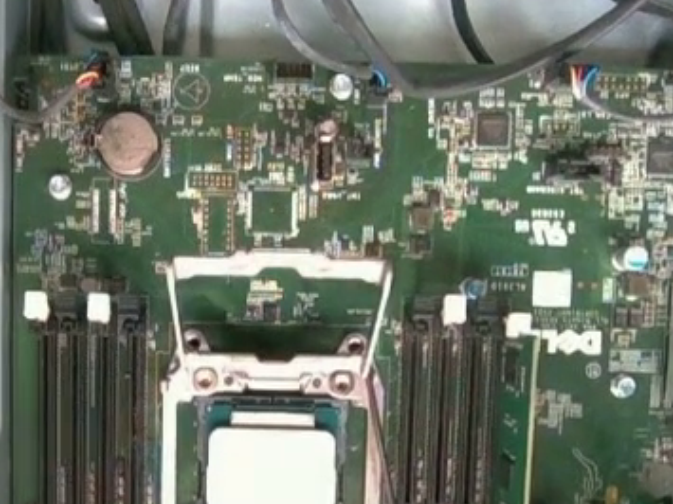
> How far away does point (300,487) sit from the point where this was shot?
Around 25.0 cm.
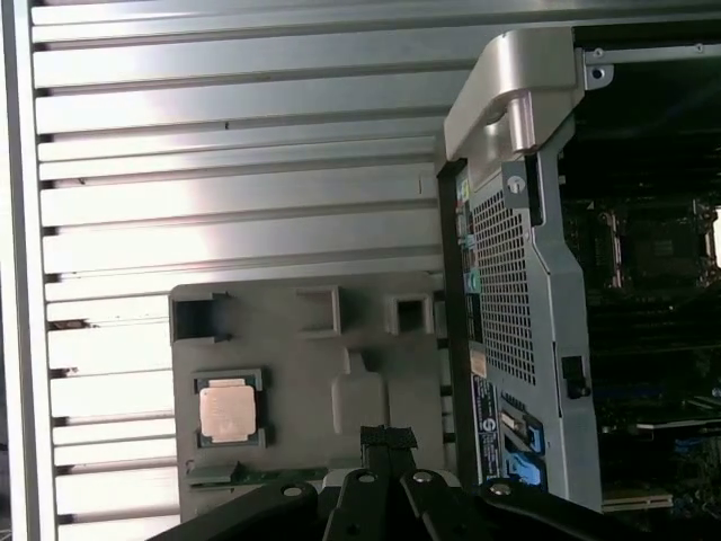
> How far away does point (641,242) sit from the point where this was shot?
Around 36.0 cm.
